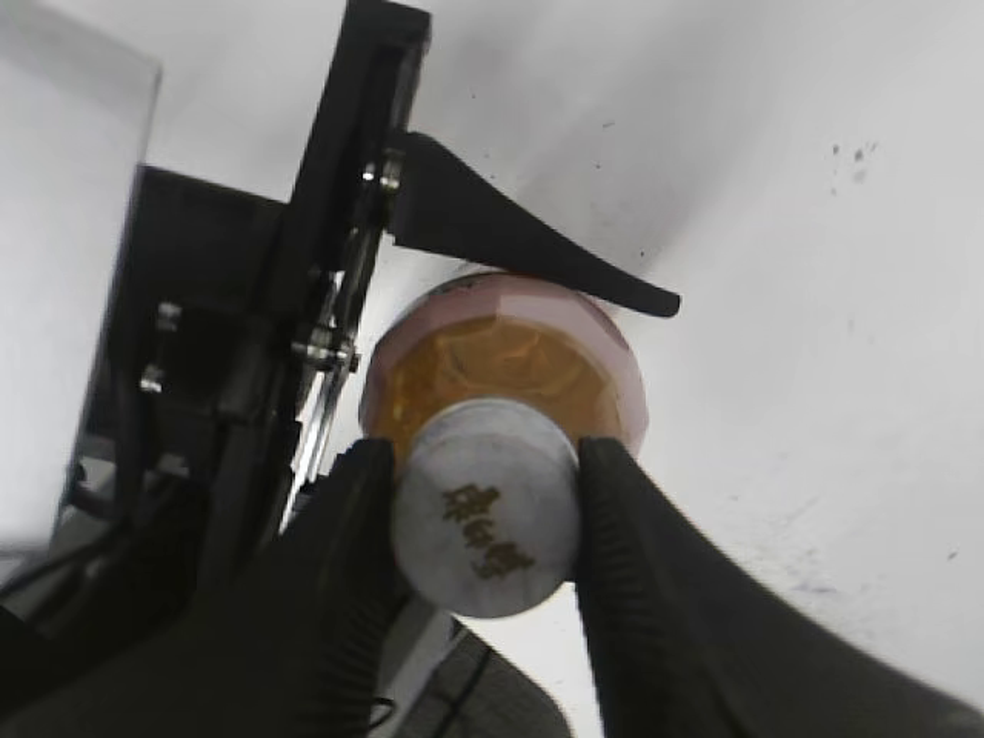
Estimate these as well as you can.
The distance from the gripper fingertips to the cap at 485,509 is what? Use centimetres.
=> 1.6 centimetres
